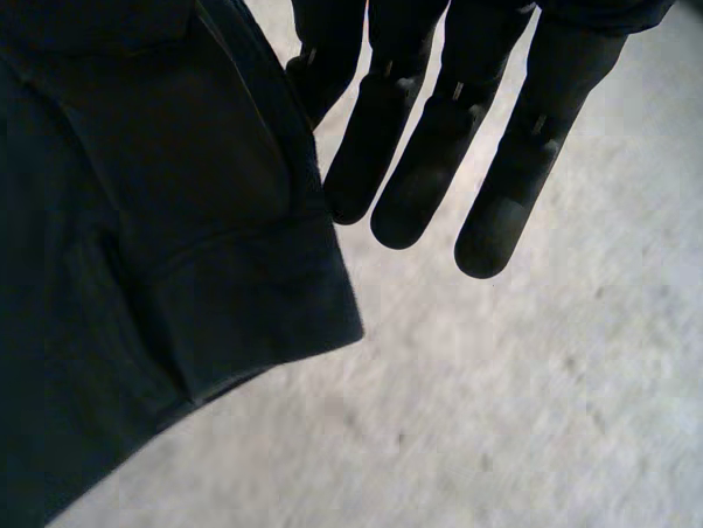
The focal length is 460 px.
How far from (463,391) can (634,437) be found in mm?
252

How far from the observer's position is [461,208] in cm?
68.8

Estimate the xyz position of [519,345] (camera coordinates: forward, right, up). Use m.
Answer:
(0.623, 0.225, -0.109)

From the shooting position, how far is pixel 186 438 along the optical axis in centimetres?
47.2

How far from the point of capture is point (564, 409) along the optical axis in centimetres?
60.3

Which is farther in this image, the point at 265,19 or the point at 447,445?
the point at 265,19

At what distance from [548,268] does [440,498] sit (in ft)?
1.202

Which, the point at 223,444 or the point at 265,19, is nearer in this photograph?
the point at 223,444

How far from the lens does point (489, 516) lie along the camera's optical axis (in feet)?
1.709

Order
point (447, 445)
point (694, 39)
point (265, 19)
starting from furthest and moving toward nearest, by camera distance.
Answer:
1. point (694, 39)
2. point (265, 19)
3. point (447, 445)

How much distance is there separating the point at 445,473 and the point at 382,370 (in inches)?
5.30

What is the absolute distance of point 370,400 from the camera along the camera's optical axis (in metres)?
0.537

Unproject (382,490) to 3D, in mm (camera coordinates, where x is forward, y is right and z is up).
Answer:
(502, 34, -247)

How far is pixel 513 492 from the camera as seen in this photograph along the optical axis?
540mm

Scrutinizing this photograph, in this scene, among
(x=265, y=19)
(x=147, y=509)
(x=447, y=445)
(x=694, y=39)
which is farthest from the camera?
(x=694, y=39)

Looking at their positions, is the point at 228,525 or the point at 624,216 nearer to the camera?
the point at 228,525

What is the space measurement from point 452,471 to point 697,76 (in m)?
0.988

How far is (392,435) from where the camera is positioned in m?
0.528

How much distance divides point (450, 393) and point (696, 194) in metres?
0.639

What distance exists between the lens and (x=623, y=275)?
727 mm

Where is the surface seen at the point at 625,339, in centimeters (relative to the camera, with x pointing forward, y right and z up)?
(67.8, 40.0, -11.0)

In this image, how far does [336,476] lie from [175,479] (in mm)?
166

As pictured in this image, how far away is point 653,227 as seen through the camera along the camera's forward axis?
78.4cm
